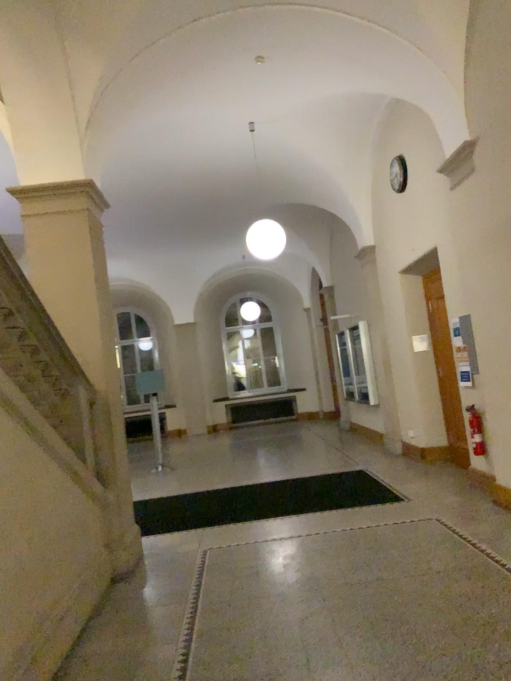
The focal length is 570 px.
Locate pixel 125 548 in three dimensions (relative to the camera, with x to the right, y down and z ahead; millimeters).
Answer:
(-1107, 1841, 4859)

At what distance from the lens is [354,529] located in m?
4.86

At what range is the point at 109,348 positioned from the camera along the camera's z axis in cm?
489

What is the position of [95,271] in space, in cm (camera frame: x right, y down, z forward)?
(-137, -53, 491)

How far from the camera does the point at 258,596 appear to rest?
3.75m

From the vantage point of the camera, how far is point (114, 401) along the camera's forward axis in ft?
16.0

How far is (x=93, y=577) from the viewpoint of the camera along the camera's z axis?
4.03 m

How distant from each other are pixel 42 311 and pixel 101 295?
3.25ft

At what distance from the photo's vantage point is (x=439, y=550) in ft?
13.6

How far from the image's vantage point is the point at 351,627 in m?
3.16

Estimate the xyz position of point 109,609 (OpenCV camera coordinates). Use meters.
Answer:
(-0.98, 1.87, 3.84)

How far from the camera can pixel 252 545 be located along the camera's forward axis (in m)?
4.80

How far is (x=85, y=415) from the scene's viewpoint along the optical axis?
4484mm

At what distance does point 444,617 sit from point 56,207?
4143 mm

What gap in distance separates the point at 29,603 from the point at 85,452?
5.28 ft
